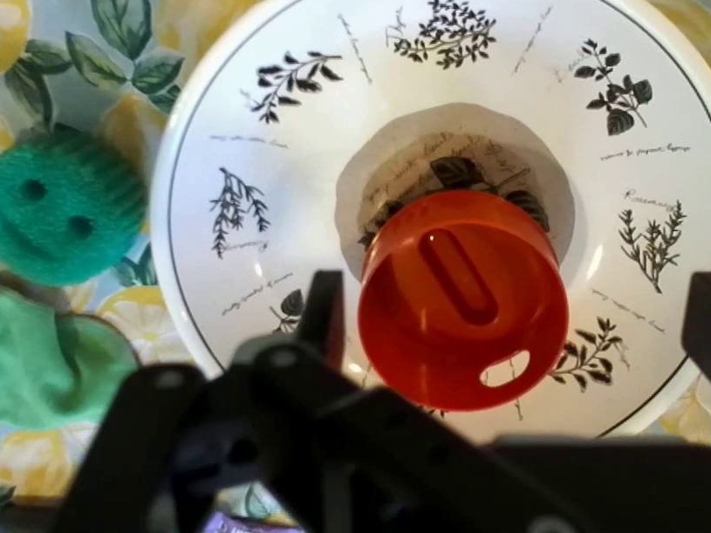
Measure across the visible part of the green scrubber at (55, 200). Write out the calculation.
Real span ≈ 9.0 cm
Endpoints: (19, 142), (100, 270)
Span in the image = √((100 - 19)² + (270 - 142)²) = 151 px
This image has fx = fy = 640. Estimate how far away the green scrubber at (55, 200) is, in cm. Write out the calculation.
Depth = focal length · real span / span in the image = 640 · 9.0 / 151 = 38.1 cm
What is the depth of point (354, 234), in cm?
41.9
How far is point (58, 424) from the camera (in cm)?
46.6
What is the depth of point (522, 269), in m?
0.401
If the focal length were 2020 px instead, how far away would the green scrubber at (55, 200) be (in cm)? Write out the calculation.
Depth = focal length · real span / span in the image = 2020 · 9.0 / 151 = 120.4 cm
